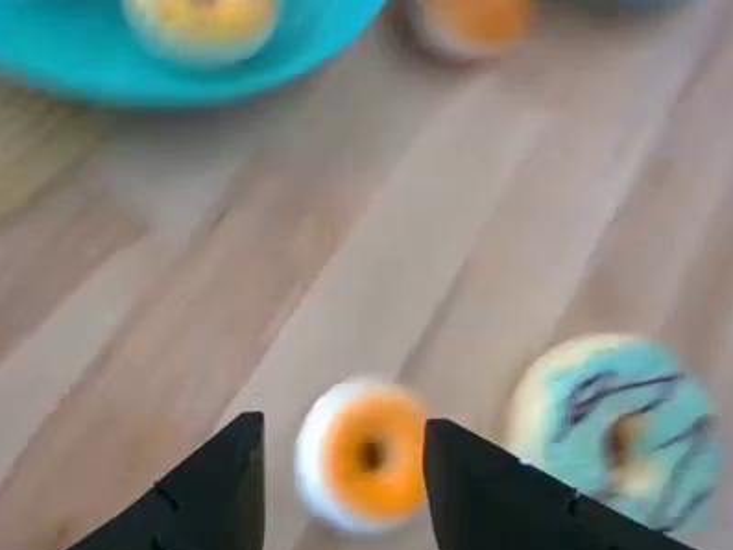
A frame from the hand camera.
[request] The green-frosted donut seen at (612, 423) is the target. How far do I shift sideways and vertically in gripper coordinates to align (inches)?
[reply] Right: 3.8 inches and down: 1.6 inches.
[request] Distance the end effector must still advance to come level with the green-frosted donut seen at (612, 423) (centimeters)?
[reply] 8.5 centimeters.
